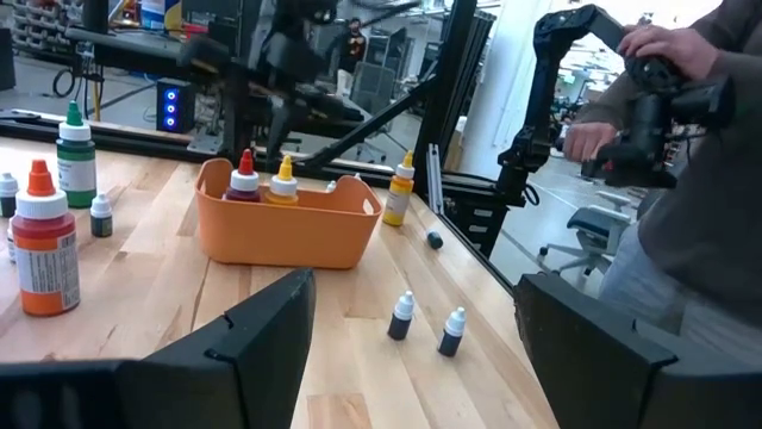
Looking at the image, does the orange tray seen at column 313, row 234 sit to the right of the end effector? no
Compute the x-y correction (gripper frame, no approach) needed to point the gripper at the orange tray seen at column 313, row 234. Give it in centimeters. left 9.1 cm, down 11.0 cm
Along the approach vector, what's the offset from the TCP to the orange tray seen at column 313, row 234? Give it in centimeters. 30.5 cm
